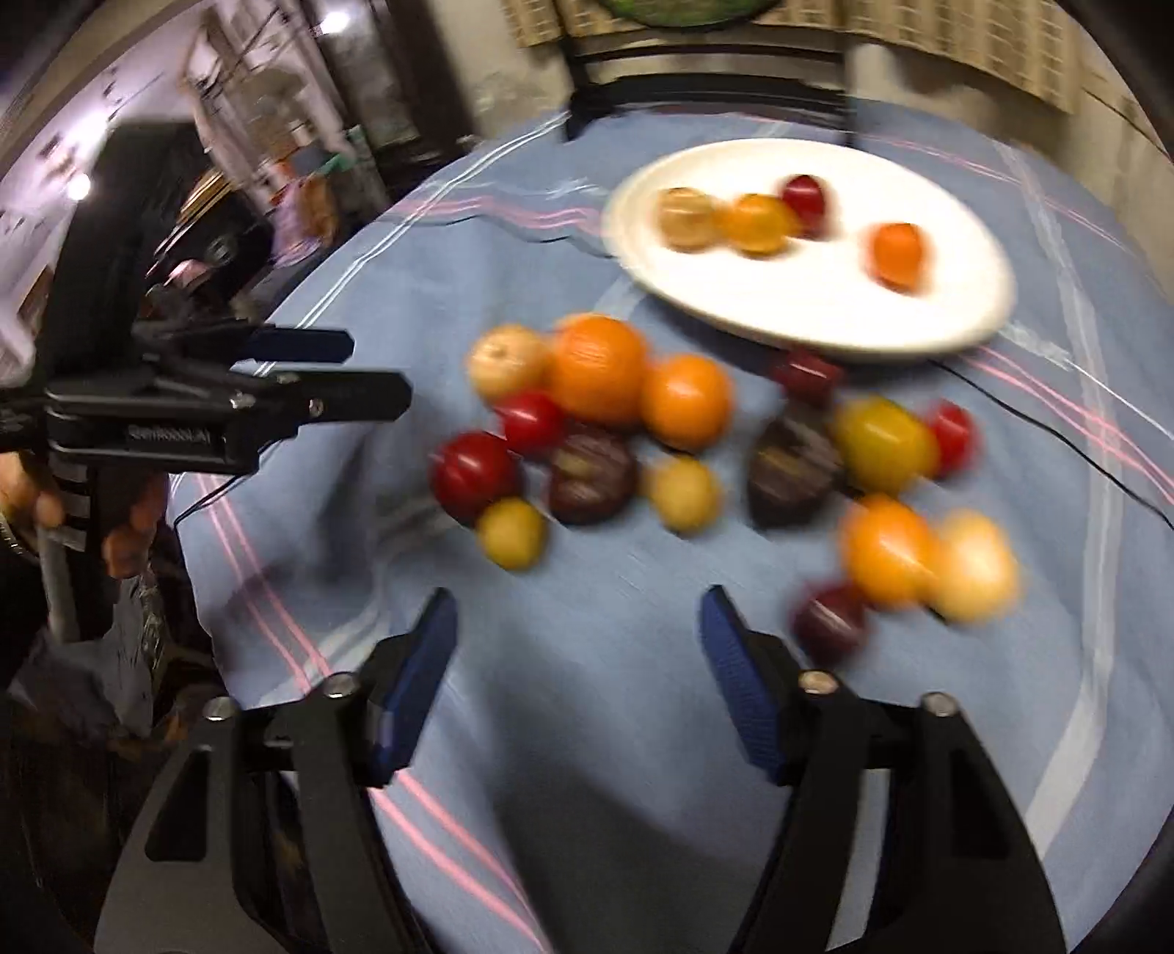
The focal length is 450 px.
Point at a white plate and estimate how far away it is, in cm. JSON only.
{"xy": [813, 296], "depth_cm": 20.6}
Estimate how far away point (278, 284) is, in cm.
148.2
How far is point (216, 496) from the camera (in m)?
0.263
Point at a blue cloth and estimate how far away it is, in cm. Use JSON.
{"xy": [580, 800], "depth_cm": 12.5}
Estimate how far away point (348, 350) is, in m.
0.202
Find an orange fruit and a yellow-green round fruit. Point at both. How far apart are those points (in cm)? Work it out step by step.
Orange fruit: pixel (596, 356), depth ≈ 16.4 cm
Yellow-green round fruit: pixel (511, 531), depth ≈ 17.0 cm
Offset in the image plane ≈ 7.3 cm
Depth offset = 17.0 − 16.4 = 0.6 cm
Distance = √(offset in the image plane² + depth offset²) = √(7.3² + 0.6²) = 7.3 cm
